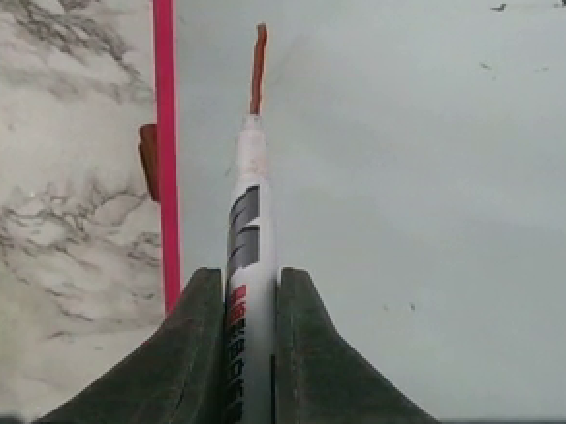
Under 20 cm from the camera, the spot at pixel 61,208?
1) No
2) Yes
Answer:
1)
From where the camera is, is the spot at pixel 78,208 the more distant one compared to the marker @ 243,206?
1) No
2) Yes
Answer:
2)
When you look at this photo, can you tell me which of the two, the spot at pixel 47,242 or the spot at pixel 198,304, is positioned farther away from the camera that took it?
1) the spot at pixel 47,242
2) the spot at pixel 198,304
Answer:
1)
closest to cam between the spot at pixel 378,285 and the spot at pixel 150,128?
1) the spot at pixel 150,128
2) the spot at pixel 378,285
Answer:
2)
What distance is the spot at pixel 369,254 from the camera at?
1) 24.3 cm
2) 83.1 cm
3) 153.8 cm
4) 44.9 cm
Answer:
1)
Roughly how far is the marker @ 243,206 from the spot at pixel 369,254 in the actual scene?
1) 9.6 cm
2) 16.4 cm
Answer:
1)
